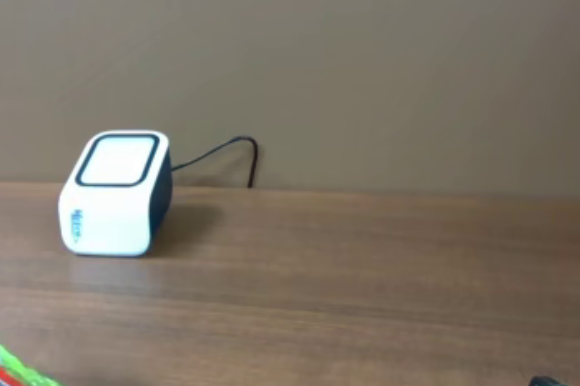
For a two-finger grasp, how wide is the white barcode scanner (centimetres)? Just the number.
10.5
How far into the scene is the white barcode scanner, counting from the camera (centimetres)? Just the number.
49.7
